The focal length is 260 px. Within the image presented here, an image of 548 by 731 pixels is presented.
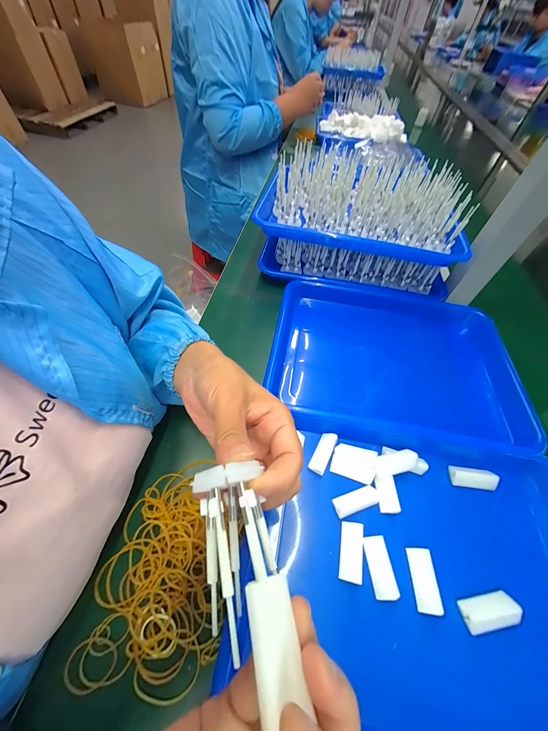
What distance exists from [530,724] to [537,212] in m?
0.524

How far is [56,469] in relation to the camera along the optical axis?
0.170 metres

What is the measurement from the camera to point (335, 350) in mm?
478

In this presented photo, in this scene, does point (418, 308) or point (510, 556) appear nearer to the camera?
point (510, 556)

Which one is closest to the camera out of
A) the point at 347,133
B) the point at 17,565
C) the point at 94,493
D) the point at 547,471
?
the point at 17,565

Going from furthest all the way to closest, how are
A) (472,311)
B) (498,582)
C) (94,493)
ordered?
1. (472,311)
2. (498,582)
3. (94,493)

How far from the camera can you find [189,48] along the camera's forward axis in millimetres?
739

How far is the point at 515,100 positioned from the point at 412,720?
9.447 feet

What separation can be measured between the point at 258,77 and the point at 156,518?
1.279 m

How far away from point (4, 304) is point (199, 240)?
1264 mm

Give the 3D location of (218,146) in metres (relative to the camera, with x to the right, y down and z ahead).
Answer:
(-0.187, -0.732, 0.872)

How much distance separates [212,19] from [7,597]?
3.897 ft

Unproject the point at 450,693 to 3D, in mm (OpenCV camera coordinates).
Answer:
(131, 244, 194)

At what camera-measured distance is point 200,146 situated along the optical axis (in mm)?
941

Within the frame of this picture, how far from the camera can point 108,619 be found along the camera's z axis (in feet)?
0.712

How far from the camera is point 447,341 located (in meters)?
0.429

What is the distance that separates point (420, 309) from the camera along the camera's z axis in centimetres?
44.2

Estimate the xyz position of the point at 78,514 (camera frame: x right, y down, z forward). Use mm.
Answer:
(-133, 101, 177)

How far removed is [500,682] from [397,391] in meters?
0.317

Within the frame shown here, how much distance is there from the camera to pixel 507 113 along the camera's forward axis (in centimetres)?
177.5

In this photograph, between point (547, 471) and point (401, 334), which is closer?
point (547, 471)

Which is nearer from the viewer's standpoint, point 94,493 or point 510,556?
point 94,493

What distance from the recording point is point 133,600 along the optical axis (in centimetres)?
22.1
